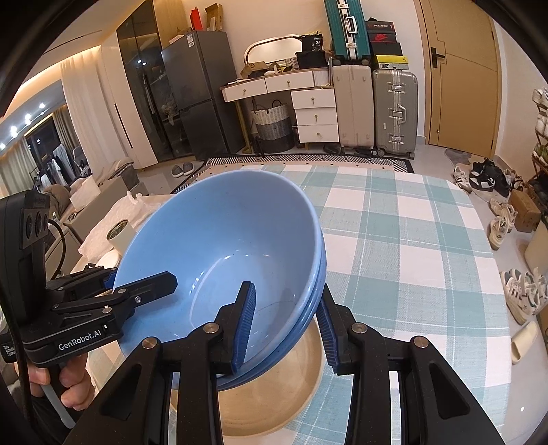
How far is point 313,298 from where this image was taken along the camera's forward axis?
0.333ft

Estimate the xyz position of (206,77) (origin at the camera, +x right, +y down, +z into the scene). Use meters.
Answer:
(-0.785, -1.608, 1.556)

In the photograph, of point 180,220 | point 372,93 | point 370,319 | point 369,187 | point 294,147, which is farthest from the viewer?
point 294,147

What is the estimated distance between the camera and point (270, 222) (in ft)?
0.60

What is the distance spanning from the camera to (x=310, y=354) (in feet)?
0.70

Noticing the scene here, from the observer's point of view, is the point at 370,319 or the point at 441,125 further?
the point at 441,125

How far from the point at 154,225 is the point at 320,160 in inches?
68.91

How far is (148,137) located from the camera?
2449 mm

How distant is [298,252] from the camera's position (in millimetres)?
159

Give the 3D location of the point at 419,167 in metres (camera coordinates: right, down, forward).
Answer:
(1.151, -0.587, 1.448)

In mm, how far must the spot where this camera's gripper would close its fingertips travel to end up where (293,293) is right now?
26

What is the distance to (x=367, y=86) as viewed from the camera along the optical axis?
50.47 inches

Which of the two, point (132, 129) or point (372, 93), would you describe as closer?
point (372, 93)

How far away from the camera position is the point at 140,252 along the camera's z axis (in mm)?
174

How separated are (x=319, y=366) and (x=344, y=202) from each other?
1.107ft

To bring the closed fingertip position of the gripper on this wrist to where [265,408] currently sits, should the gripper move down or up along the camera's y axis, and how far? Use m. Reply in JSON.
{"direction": "down", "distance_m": 0.156}

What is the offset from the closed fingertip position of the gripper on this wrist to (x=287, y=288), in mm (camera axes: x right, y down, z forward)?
(2, 4, 33)

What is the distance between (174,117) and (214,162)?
0.94 m

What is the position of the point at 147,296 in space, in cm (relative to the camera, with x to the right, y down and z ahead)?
(-11.7, 5.1, 14.7)

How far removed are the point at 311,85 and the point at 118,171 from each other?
72.29 inches

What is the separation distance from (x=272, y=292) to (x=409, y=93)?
1.86 m

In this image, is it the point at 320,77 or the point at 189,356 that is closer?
the point at 189,356

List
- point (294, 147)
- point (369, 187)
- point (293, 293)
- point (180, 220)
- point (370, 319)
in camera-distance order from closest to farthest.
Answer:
point (293, 293) < point (180, 220) < point (370, 319) < point (369, 187) < point (294, 147)

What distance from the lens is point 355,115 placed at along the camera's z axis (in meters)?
1.51

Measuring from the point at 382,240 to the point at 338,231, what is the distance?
8.3 centimetres

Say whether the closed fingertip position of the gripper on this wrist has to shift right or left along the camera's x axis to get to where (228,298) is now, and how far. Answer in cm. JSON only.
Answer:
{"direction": "left", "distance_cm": 5.1}

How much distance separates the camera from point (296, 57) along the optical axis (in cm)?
139.5
